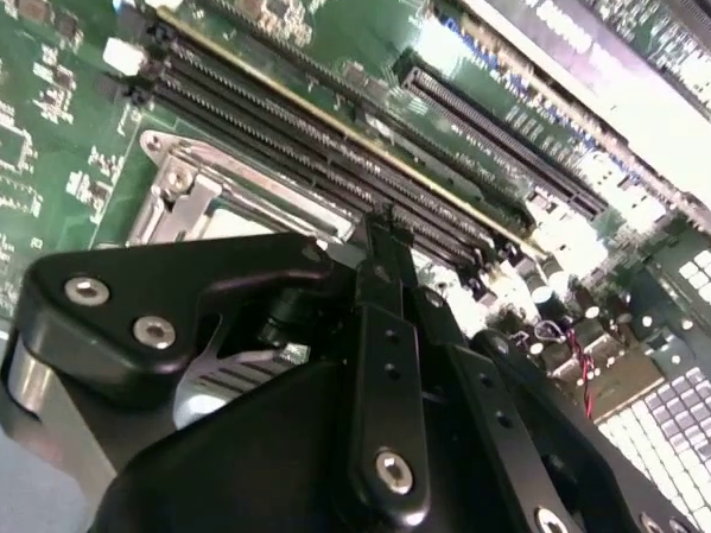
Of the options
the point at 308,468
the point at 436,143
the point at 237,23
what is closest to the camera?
the point at 308,468

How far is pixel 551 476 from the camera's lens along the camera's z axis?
0.302ft

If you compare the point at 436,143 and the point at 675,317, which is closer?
the point at 436,143

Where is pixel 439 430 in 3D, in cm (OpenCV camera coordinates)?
(1.5, 3.0, 8.6)

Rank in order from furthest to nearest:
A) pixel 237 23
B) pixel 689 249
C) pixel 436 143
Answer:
pixel 689 249 → pixel 436 143 → pixel 237 23

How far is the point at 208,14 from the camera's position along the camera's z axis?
0.417ft

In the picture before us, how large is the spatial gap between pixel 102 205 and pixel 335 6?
0.112 m

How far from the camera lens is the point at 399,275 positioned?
0.414 ft

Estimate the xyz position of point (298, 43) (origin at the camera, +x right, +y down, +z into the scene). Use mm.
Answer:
(-18, -69, 145)

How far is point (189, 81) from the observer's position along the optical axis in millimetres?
146

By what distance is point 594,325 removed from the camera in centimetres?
20.9

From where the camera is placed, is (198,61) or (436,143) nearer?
(198,61)

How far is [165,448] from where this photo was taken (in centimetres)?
6.0

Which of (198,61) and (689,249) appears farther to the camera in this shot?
(689,249)

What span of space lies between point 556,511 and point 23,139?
189mm

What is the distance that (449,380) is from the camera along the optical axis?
9.4cm

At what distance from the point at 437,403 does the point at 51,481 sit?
0.561ft

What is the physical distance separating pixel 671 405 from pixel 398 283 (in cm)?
13.9

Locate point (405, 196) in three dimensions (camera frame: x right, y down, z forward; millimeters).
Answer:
(18, -26, 174)

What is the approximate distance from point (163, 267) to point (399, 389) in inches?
1.85

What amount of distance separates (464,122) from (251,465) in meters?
0.124

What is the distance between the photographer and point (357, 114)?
0.140 m

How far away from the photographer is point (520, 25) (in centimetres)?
7.9
